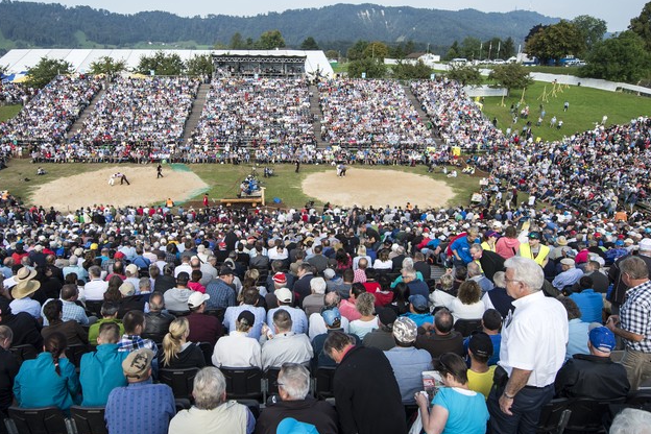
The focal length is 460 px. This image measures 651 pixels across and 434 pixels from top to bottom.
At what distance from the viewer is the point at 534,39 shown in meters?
80.2

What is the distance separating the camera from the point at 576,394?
4953 mm

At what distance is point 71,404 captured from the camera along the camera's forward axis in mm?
4717

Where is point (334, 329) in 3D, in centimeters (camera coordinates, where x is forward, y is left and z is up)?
(606, -11, -150)

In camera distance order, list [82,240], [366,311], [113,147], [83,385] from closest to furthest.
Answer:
[83,385]
[366,311]
[82,240]
[113,147]

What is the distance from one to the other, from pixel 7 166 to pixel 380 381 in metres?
37.9

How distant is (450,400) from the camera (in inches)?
152

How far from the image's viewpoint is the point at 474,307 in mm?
7050

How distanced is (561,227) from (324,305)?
14082 millimetres

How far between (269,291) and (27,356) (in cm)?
423

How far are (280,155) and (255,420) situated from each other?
32.9 metres

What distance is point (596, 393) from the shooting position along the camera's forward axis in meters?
4.90

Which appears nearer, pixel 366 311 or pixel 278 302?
pixel 366 311

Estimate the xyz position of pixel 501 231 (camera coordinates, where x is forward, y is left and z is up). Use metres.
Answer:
(16.49, -6.07, -0.53)

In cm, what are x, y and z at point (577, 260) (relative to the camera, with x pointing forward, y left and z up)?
(1134, -594, -106)

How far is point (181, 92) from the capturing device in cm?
4732

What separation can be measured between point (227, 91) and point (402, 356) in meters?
46.9

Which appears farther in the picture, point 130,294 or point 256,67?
point 256,67

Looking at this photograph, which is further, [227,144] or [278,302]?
[227,144]

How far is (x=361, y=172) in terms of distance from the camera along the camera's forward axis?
1337 inches

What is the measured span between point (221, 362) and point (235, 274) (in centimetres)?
427

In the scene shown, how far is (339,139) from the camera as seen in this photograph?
131 ft

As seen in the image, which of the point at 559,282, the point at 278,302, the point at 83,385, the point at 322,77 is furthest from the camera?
the point at 322,77
